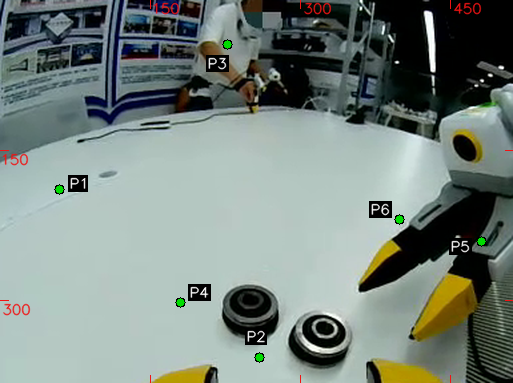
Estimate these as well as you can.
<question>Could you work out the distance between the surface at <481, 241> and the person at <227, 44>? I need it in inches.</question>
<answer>Around 63.2 inches.</answer>
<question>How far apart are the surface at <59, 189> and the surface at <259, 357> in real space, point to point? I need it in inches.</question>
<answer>Around 18.6 inches.</answer>
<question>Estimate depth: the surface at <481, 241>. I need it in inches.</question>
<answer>Around 5.6 inches.</answer>
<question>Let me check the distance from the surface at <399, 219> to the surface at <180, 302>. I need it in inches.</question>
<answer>Around 13.0 inches.</answer>
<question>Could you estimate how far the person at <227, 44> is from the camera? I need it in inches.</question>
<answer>Around 57.0 inches.</answer>
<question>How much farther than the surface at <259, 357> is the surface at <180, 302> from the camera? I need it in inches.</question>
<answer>Around 1.8 inches.</answer>
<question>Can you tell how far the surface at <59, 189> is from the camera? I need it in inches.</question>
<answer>Around 17.1 inches.</answer>
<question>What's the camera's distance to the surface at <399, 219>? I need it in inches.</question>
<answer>Around 15.1 inches.</answer>
